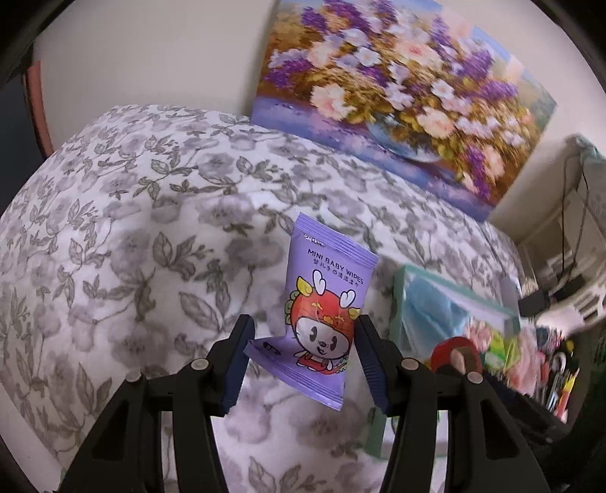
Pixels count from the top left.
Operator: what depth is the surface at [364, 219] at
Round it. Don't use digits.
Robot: thirty-three centimetres
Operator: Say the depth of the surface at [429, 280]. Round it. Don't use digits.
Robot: twenty-eight centimetres
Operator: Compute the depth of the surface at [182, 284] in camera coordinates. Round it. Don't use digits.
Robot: twenty-two centimetres
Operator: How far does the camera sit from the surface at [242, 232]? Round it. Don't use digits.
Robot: twenty-eight centimetres
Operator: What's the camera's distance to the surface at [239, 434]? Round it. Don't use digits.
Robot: sixteen centimetres
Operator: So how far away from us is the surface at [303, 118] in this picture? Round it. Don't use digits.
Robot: forty centimetres
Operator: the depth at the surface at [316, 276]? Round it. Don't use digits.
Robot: twelve centimetres
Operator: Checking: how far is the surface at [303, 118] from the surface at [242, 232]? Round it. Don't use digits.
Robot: twenty-eight centimetres
